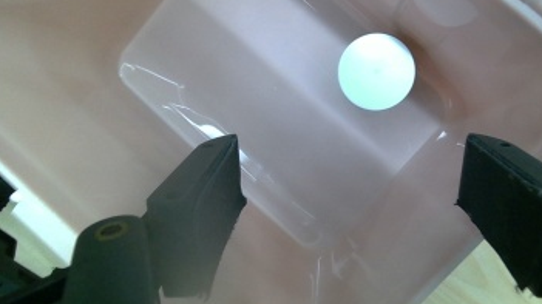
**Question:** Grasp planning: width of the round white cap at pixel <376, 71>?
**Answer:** 39 mm.

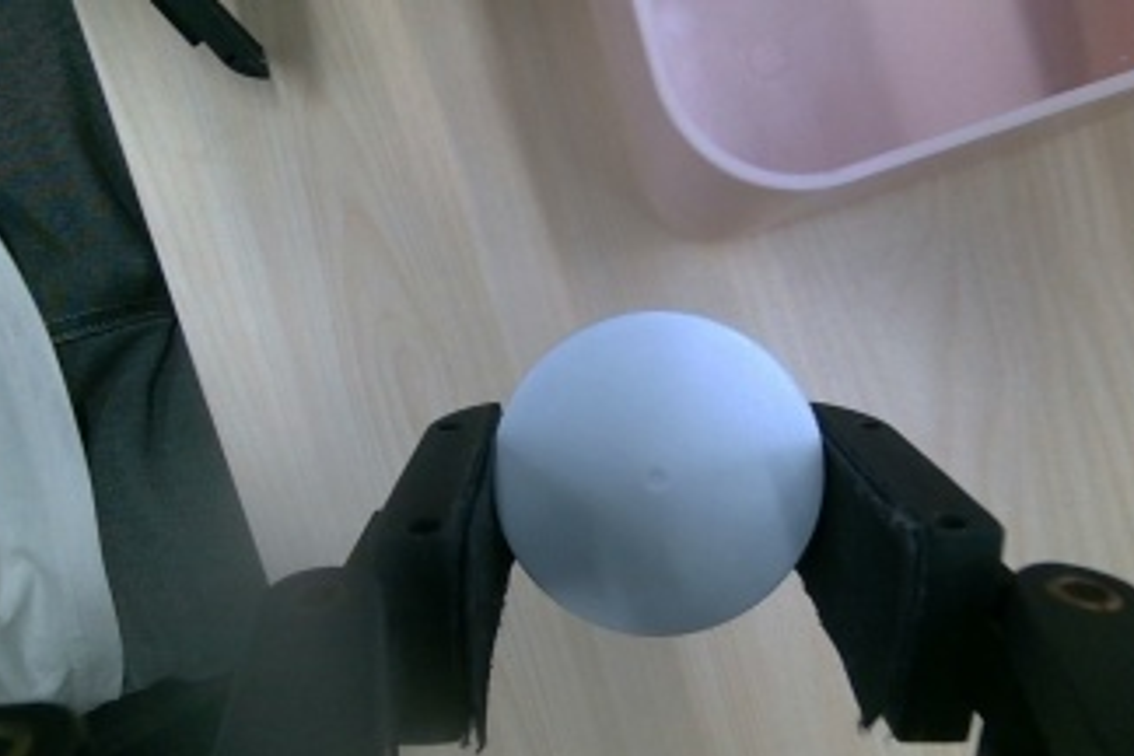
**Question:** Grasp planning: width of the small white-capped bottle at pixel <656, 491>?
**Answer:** 39 mm.

